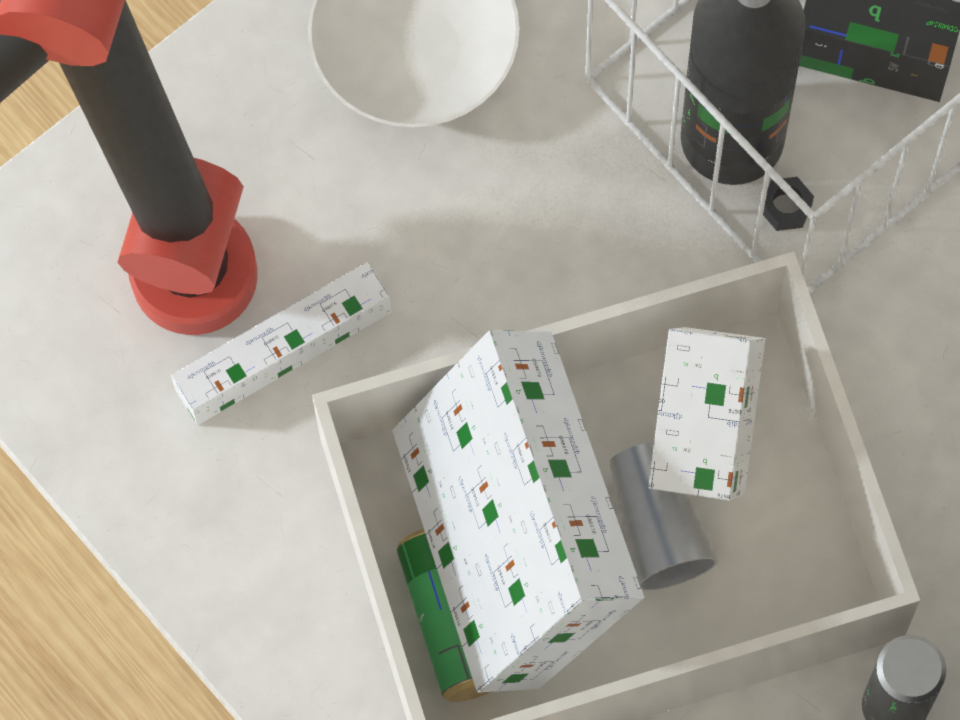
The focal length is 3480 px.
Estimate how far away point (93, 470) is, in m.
2.841
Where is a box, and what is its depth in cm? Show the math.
Location: (282, 343)
Opposite edges: (183, 400), (382, 285)
Apparent size = √((382 - 183)² + (400 - 285)²) = 230 px
True size ≈ 18.8 cm
Depth = focal length · true size / apparent size = 3480 · 18.8 / 230 = 284.5 cm
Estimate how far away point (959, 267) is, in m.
2.886
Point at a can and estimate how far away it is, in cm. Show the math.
Location: (904, 680)
Opposite edges: (873, 669), (937, 695)
Apparent size = √((937 - 873)² + (695 - 669)²) = 69 px
True size ≈ 5.2 cm
Depth = focal length · true size / apparent size = 3480 · 5.2 / 69 = 262.3 cm
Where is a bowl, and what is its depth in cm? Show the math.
Location: (413, 55)
Opposite edges: (314, 63), (511, 63)
Apparent size = 511 - 314 = 197 px
True size ≈ 16.5 cm
Depth = focal length · true size / apparent size = 3480 · 16.5 / 197 = 291.5 cm
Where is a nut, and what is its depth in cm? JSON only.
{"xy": [786, 218], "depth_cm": 288.0}
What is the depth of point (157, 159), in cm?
258.5
